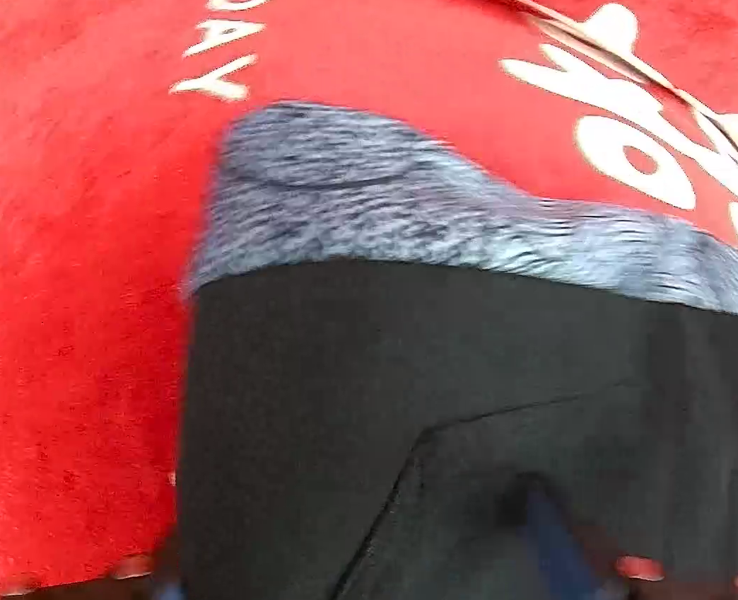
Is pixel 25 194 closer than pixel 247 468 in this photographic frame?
No

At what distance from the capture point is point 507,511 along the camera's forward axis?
0.10 meters

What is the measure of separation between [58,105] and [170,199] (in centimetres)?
9.9

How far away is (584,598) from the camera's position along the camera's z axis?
61 mm

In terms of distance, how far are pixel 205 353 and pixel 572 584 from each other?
0.332 feet

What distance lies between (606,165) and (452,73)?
109 mm

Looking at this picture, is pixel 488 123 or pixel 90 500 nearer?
pixel 90 500

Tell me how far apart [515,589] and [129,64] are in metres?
0.28

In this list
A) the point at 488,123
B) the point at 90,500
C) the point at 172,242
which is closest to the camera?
the point at 90,500

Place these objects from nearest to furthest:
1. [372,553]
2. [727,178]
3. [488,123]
[372,553], [488,123], [727,178]

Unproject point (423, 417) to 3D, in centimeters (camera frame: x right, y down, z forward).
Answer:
(1.4, 3.0, 10.8)

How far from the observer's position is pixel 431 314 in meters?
0.12

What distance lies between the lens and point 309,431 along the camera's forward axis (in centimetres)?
10.1

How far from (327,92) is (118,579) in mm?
208

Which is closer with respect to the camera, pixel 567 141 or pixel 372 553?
pixel 372 553

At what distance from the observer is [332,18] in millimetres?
215

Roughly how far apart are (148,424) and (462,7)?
0.997ft

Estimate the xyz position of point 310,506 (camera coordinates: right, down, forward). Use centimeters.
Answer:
(-1.4, 4.8, 9.4)

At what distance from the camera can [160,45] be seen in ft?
0.61

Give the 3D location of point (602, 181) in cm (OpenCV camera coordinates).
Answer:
(13.8, -7.6, 23.1)

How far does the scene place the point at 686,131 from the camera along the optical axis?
296mm

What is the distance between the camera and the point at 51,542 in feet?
0.37

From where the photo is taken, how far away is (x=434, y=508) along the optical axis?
10.0cm
